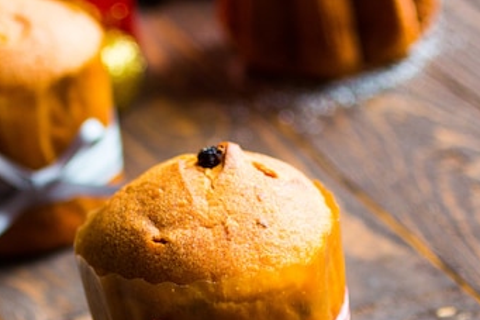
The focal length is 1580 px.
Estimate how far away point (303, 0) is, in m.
0.61
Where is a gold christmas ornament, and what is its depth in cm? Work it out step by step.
Location: (124, 65)
Opposite edges: (117, 30), (128, 103)
Size in the image = √((128 - 117)² + (103 - 30)²) = 74 px
Physical size ≈ 3.0 cm
Distance from the camera = focal length · physical size / size in the image = 1580 · 3.0 / 74 = 64.1 cm
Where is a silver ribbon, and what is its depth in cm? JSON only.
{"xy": [23, 183], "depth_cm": 56.2}
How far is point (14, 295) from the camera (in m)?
0.56
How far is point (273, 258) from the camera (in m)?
0.44
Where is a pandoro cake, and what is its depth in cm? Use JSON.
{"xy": [218, 281], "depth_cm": 43.8}
